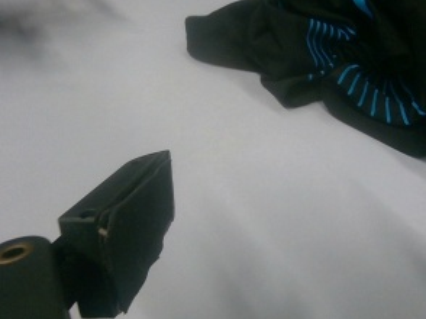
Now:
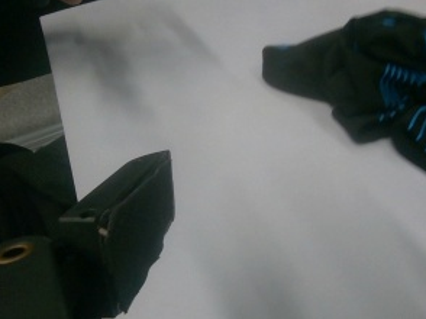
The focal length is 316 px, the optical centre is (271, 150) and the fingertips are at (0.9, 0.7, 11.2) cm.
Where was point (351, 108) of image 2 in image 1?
[278, 69]
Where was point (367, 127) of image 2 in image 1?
[297, 89]
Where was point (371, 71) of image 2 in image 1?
[296, 27]
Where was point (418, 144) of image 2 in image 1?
[349, 98]
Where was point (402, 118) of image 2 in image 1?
[331, 73]
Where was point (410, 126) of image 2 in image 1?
[340, 80]
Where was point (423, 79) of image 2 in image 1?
[350, 31]
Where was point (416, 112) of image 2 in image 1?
[346, 68]
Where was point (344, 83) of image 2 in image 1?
[269, 44]
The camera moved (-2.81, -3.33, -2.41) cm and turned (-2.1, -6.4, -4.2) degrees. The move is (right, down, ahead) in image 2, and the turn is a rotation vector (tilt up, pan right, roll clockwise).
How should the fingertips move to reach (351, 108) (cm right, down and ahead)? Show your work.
In image 1: (278, 69)
Lens distortion: small
Corrected for the turn = (278, 69) rotated by (2.1, 6.4, 4.2) degrees = (320, 58)
Shift in y = 58 − 108 = -50 px
Pixels from centre = 58 − 150 = -92 px
Depth = (focal length × move down − pixels from centre × move ahead) / shift = (316 × (-3.33) − (-92) × (-2.41)) / (-50) = (-1052.28 − 221.72) / (-50) = -1274 / (-50) = 25.5 cm
Right of the camera = (x − centre x) × depth / focal length = (351 − 271) × 25.5 / 316 = 6.5 cm
Down from the camera = (y − centre y) × depth / focal length = (108 − 150) × 25.5 / 316 = -3.4 cm
From the fingertips = (right, down, depth) − fingertips = (6.5, -3.4, 25.5) − (0.9, 0.7, 11.2) = (5.6, -4.1, 14.3) cm
If I closed now, would that point be between the fingertips? no
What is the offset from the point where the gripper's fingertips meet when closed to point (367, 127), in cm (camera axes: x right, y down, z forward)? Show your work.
In image 1: (297, 89)
Lens distortion: small
Corrected for the turn = (297, 89) rotated by (2.1, 6.4, 4.2) degrees = (338, 79)
Shift in y = 79 − 127 = -48 px
Pixels from centre = 79 − 150 = -71 px
Depth = (focal length × move down − pixels from centre × move ahead) / shift = (316 × (-3.33) − (-71) × (-2.41)) / (-48) = (-1052.28 − 171.11) / (-48) = -1223.39 / (-48) = 25.5 cm
Right of the camera = (x − centre x) × depth / focal length = (367 − 271) × 25.5 / 316 = 7.7 cm
Down from the camera = (y − centre y) × depth / focal length = (127 − 150) × 25.5 / 316 = -1.9 cm
From the fingertips = (right, down, depth) − fingertips = (7.7, -1.9, 25.5) − (0.9, 0.7, 11.2) = (6.8, -2.6, 14.3) cm
If I closed now, would that point be between the fingertips? no
